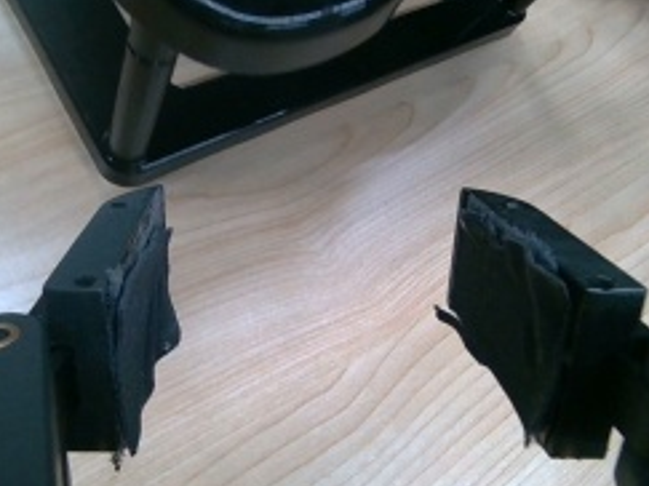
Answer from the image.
Operator: Find the distance between pixel (220, 359) and the camera.
Robot: 22.1 centimeters.
Operator: Is pixel (196, 332) in excess of 50 centimeters from the lens?
Robot: No.
Operator: Could you work out the distance between pixel (351, 292) and pixel (220, 359)?
Robot: 6.5 centimeters.
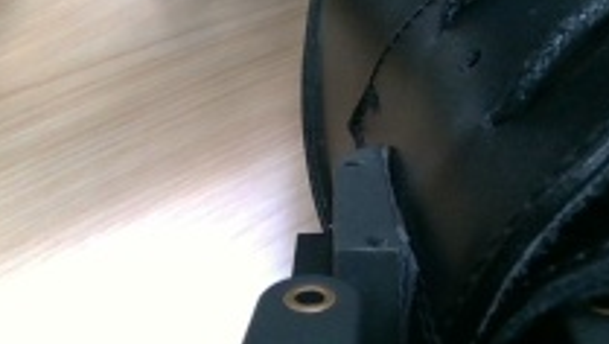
Operator: Find the distance between pixel (135, 138) and the camera.
Robot: 24.1 centimeters.
Operator: Is pixel (112, 217) in excess of 40 centimeters from the lens?
Robot: No.
Operator: Could you work out the distance between pixel (423, 301) and pixel (499, 319)?
Robot: 1.3 centimeters.
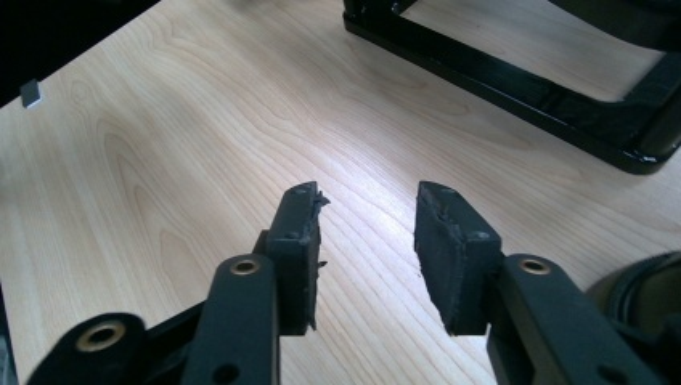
Operator: Find the distance between pixel (522, 291) and the camera.
Robot: 6.3 centimeters.
Operator: Is pixel (633, 81) in excess of 50 centimeters from the lens?
Robot: No.
Operator: Could you work out the distance between pixel (633, 81) and pixel (522, 291)?
Robot: 25.2 centimeters.
